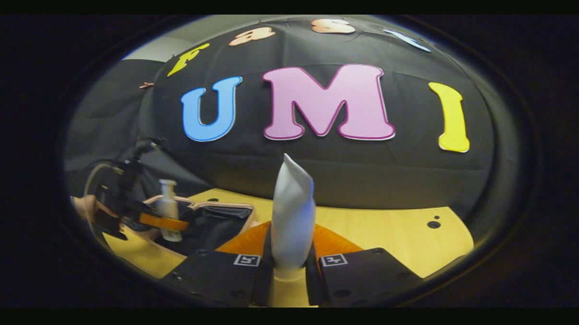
Camera distance of the soft white squeeze tube seen at (293, 214)?
Answer: About 79 mm.
How do pixel (261, 80) and pixel (381, 100) compare, which is closer to the camera?
Answer: Pixel (381, 100).
distance from camera to the yellow wooden counter seen at (388, 233)?
Answer: About 317 mm.
I'd like the distance from the camera to pixel (214, 86).
Answer: About 443 mm.
